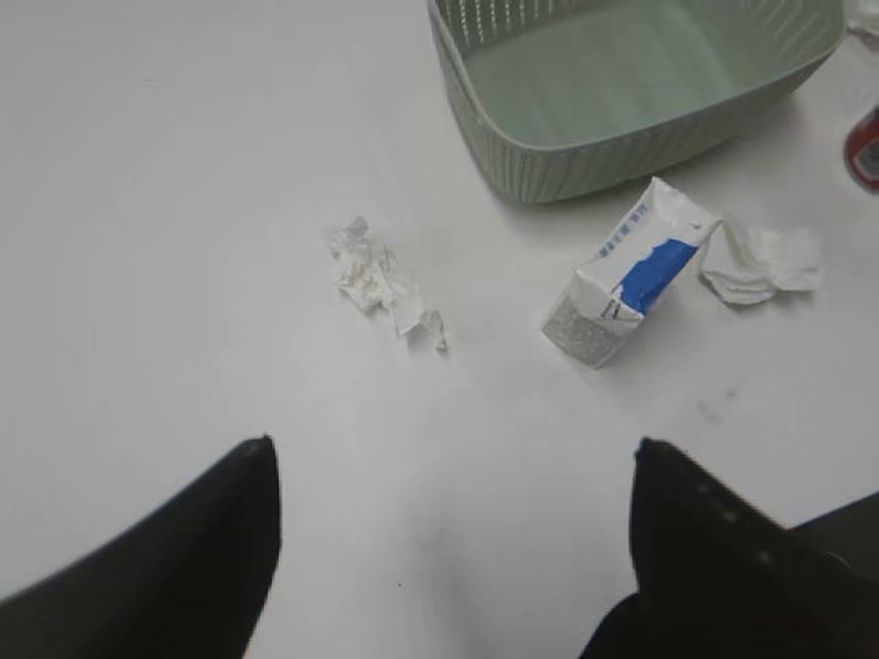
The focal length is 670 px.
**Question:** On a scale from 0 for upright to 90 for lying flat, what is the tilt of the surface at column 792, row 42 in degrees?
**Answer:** 2°

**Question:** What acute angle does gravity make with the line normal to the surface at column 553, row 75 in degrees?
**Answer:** 1°

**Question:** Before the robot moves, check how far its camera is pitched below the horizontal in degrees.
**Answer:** 74°

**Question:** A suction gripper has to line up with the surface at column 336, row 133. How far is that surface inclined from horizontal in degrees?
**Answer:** 0°

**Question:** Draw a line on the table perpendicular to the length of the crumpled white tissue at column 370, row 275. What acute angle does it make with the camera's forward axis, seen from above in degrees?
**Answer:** 44°

